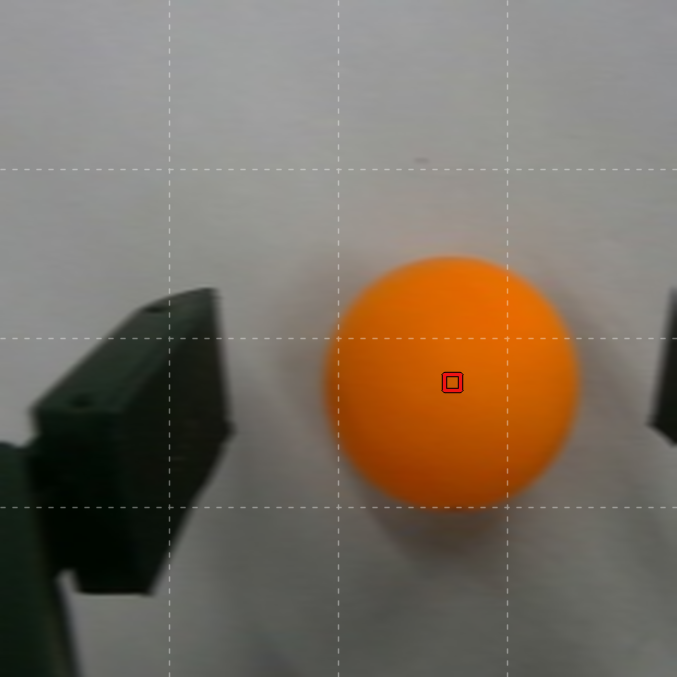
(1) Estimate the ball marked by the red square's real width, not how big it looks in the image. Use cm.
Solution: 3.9 centimetres
